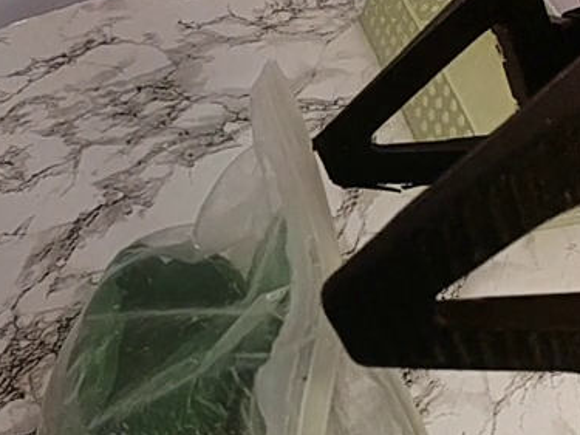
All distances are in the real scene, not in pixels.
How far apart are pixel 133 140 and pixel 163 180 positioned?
1.73 inches

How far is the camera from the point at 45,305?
12.37 inches

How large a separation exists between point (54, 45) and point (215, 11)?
15.5cm

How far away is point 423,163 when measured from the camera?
0.14 metres

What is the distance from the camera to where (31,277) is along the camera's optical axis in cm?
32.1

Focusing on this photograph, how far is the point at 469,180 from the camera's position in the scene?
0.199 feet

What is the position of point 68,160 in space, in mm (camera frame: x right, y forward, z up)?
(-166, 369, 45)

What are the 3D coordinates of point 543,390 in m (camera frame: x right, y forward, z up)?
(0.202, 0.364, -0.135)

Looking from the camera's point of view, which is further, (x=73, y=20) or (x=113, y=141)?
(x=73, y=20)

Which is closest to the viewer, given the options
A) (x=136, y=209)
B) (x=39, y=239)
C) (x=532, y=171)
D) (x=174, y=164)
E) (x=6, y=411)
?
(x=532, y=171)

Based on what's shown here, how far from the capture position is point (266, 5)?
49.9 centimetres

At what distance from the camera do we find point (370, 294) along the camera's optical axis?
70mm

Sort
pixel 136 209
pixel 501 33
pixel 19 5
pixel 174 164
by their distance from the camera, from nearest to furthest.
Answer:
1. pixel 501 33
2. pixel 136 209
3. pixel 174 164
4. pixel 19 5

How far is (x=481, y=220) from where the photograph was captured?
6.0cm

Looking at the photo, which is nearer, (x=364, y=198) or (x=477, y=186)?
(x=477, y=186)

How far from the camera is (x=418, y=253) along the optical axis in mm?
65

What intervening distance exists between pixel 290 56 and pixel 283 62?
0.037 ft

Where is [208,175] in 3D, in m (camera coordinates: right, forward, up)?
(-0.061, 0.388, 0.032)

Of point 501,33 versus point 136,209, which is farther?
point 136,209

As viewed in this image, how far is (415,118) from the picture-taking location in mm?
446

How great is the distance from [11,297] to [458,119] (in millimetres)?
346

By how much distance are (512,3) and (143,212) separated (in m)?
0.29

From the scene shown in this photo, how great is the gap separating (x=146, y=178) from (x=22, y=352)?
15.2cm
